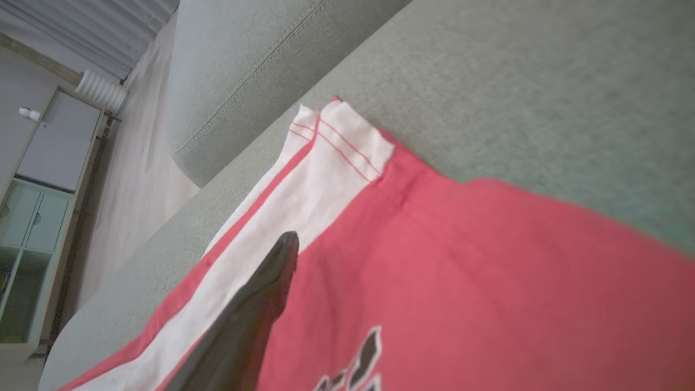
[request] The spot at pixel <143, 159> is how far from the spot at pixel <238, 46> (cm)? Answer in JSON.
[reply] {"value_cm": 172}
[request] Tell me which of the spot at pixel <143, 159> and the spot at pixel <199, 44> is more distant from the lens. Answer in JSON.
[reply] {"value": "spot at pixel <143, 159>"}
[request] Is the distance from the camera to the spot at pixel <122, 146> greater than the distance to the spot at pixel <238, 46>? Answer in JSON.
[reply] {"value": true}
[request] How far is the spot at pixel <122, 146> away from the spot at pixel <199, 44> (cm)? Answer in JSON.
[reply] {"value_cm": 233}
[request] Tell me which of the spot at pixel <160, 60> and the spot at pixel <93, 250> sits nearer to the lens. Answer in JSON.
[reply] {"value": "spot at pixel <93, 250>"}
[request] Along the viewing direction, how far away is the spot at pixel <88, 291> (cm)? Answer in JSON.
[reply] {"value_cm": 151}
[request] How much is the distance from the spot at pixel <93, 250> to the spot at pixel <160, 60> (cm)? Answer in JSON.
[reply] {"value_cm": 167}
